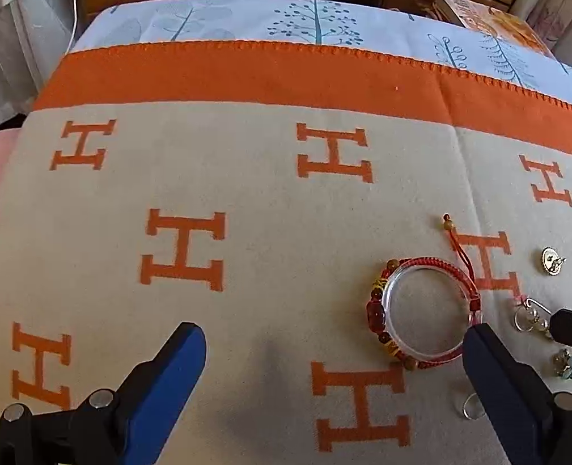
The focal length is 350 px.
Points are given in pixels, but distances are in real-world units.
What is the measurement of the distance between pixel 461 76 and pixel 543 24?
0.753m

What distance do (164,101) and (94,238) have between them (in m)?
0.109

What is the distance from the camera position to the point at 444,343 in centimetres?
16.3

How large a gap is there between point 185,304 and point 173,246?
0.033 m

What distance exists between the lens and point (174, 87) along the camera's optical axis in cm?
23.4

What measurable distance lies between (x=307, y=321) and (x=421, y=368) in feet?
0.205

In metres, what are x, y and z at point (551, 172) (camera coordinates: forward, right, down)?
(0.220, 0.214, -0.050)

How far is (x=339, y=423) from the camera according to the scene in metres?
0.146

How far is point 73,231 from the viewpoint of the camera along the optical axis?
18.3 centimetres

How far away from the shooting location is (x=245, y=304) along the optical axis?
17.0 cm

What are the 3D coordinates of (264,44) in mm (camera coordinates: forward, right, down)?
(259, -22, -155)

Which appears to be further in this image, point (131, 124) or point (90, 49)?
point (90, 49)

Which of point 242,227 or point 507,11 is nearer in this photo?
point 242,227

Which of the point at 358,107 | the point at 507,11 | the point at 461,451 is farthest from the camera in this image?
the point at 507,11

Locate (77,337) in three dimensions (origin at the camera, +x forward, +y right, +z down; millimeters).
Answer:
(157, -114, 55)

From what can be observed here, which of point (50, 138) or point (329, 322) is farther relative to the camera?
point (50, 138)

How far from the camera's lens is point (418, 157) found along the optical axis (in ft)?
0.706

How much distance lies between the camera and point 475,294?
17.2 cm

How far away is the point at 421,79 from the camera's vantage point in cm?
25.2

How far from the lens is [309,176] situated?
20.4cm

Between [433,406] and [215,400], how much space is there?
0.355 ft

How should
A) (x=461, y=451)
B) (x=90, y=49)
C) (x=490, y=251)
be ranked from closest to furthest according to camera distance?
(x=461, y=451)
(x=490, y=251)
(x=90, y=49)
